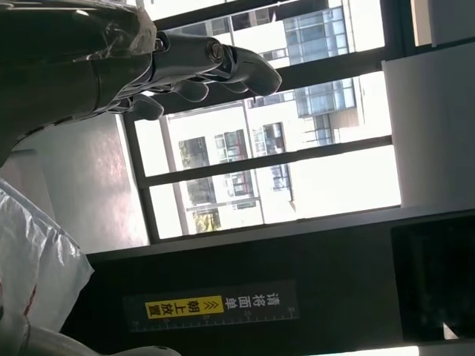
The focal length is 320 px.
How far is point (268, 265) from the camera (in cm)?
30.6
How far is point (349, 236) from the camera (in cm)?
29.0
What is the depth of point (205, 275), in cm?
31.8
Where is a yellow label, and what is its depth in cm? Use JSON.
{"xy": [202, 305], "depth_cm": 32.3}
